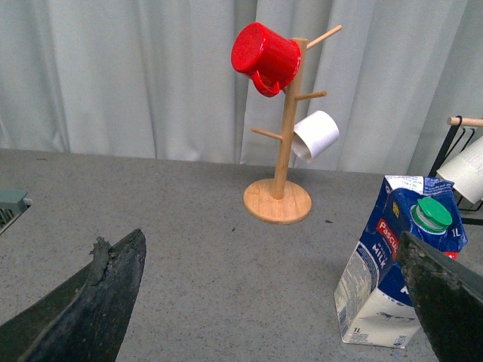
**Does the green cap at (430,214) need a smaller clear spot on the shelf than the cup before the robot sets it down?**
yes

**If the cup were used as a stand-in for the size of the green cap at (430,214), would that underestimate or overestimate the size of the green cap at (430,214)?**
overestimate

**Scanning this photo from bottom to top, which do you reach first, the green cap at (430,214) or the red mug?**
the green cap

**If the cup and the green cap at (430,214) were packed into a tray keeping their left-to-right order from the photo, which end would the green cap at (430,214) go in, right or left?**
right

**To line the wooden mug tree up horizontally with the green cap at (430,214) in the image, which way should it slide, left or right?**
right

**To move the cup toward the middle of the image, do I slide it right or left?**
left

